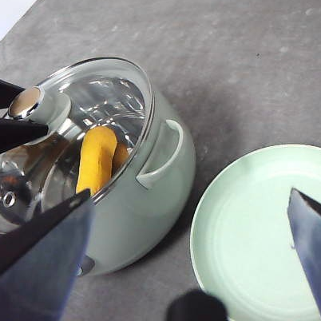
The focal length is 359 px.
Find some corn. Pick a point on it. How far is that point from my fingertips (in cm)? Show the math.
Where the fingertips would meet: at (191, 197), depth ≈ 13.4 cm
Corn: at (98, 157), depth ≈ 44.5 cm
Ahead = object depth - fingertip depth = 44.5 - 13.4 = 31.1 cm
Right of the fingertips ≈ -11.5 cm
Down from the fingertips ≈ 1.1 cm
Distance = √(ahead² + right² + down²) = √(31.1² + (-11.5)² + 1.1²) = 33.2 cm
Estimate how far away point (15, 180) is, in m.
0.44
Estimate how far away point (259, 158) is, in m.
0.42
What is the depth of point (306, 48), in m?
0.53
